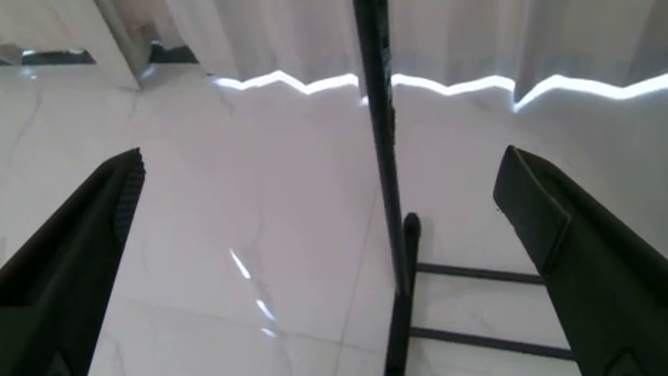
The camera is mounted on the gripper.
Which object lies further away from the lens, the spot at x=364, y=283 or the spot at x=225, y=49?
(A) the spot at x=364, y=283
(B) the spot at x=225, y=49
B

Looking at this photo, what's the depth of the spot at x=60, y=175?
(A) 1.31 metres
(B) 5.84 metres
(C) 2.77 metres
(D) 12.34 metres
A

Depth reading at the spot at x=26, y=194?
(A) 2.14 metres
(B) 1.28 metres
B

For the spot at x=277, y=2 and the spot at x=498, y=266, which is farther from the camera?
(A) the spot at x=498, y=266
(B) the spot at x=277, y=2
B

Could you estimate how far the spot at x=303, y=175 is from the camera?
(A) 1.84 metres
(B) 1.19 metres
B

What's the 3D distance the spot at x=364, y=283 to the spot at x=60, y=175?
(A) 0.96 metres
(B) 0.49 metres
(C) 1.86 metres
(D) 0.26 metres
A

What's the length of the vector from the spot at x=277, y=2 to the spot at x=498, y=266?
(A) 0.18 metres
(B) 1.73 metres
(C) 0.82 metres
(D) 0.39 metres
C

